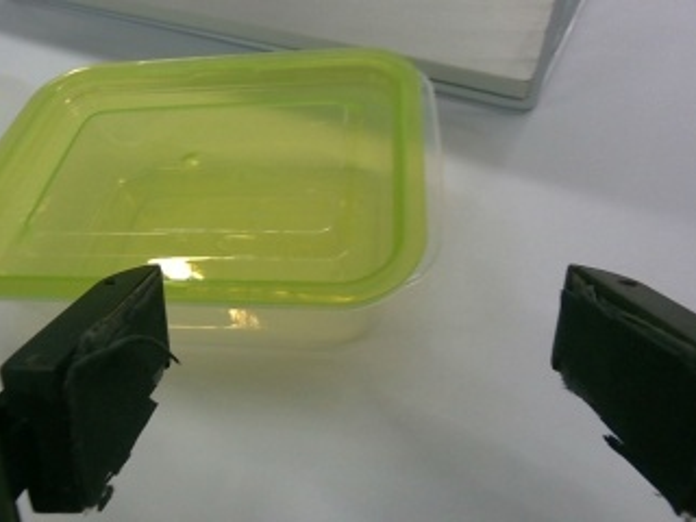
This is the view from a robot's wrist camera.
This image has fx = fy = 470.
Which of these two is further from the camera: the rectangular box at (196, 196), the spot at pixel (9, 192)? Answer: The rectangular box at (196, 196).
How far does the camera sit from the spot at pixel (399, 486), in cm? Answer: 14 cm.
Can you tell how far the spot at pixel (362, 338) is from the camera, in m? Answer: 0.17 m.
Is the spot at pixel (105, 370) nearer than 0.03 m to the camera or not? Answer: No.
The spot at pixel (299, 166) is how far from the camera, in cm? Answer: 22 cm.
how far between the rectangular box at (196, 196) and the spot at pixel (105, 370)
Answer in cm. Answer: 15 cm.
